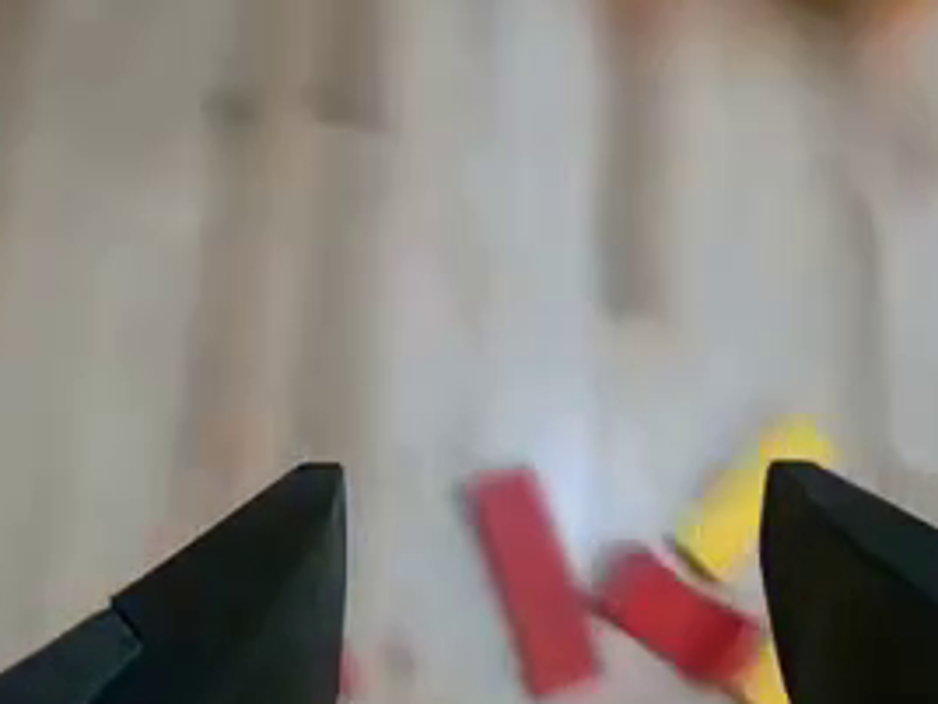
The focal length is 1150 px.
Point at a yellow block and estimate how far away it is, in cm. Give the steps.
Pixel: (715, 541)
Endpoints: (690, 562), (814, 428)
Size in pixels = √((814 − 690)² + (562 − 428)²) = 183 px
Actual size ≈ 7.9 cm
Distance = focal length × actual size / size in pixels = 1150 × 7.9 / 183 = 49.6 cm
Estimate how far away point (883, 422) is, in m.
0.493
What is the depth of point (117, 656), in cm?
6.9
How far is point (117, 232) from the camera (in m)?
0.499
